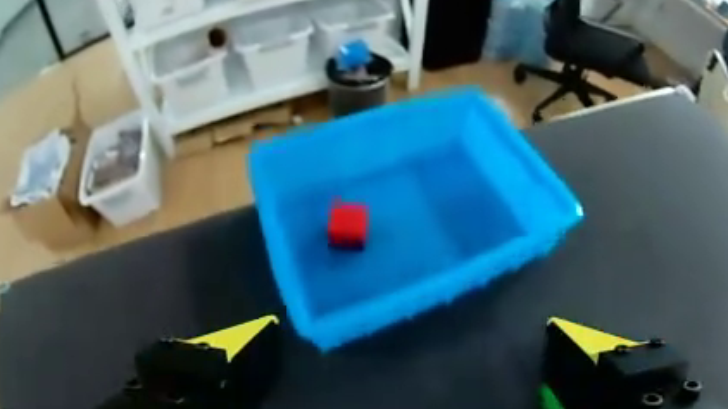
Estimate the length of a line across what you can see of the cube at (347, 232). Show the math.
Real span ≈ 3.8 cm
Edge pixels: (347, 202), (347, 249)
Span in the image = 249 - 202 = 47 px
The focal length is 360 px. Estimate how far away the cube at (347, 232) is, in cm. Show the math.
Distance from the camera = focal length * real span / span in the image = 360 * 3.8 / 47 = 29.1 cm
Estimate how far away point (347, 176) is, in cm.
35.0
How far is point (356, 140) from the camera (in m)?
0.324
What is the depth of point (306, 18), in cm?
130.0
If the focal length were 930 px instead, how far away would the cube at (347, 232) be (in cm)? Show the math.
Distance from the camera = focal length * real span / span in the image = 930 * 3.8 / 47 = 75.2 cm
